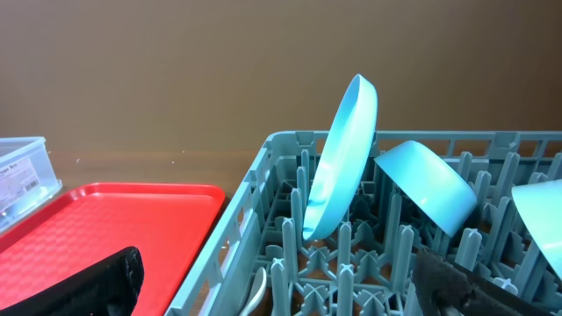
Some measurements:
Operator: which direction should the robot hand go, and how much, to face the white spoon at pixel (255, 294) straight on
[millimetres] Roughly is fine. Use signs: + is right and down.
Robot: -22, 159
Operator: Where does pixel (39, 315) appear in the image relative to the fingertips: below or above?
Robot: below
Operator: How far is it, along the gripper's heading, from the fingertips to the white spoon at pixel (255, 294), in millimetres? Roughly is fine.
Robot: 118
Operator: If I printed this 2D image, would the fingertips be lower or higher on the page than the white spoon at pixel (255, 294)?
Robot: higher
